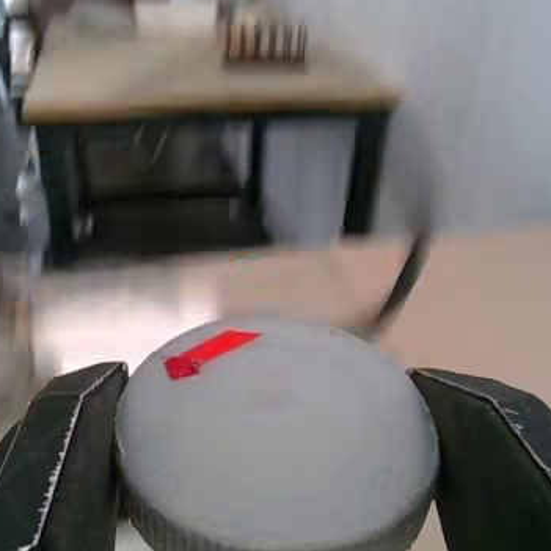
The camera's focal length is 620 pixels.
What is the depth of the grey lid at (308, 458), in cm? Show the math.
True span ≈ 4.4 cm
Edge pixels: (120, 458), (437, 458)
Apparent span = 437 - 120 = 317 px
Distance from the camera = focal length × true span / apparent span = 620 × 4.4 / 317 = 8.6 cm
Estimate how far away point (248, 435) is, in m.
0.088
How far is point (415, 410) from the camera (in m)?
0.093
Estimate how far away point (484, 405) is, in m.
0.080
